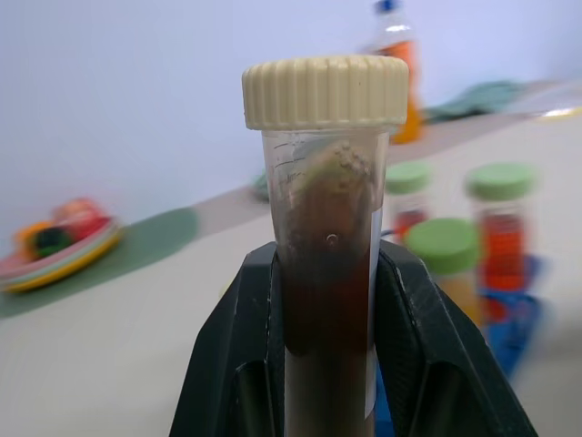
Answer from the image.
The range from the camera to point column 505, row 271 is 8.6 inches.
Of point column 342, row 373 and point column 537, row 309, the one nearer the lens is point column 342, row 373.
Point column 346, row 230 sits 2.9 inches from the camera.
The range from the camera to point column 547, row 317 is 9.7 inches.
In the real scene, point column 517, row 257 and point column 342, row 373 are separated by 7.1 inches, point to point.
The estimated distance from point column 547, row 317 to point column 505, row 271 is 2.5 inches.
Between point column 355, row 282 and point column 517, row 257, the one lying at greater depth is point column 517, row 257.
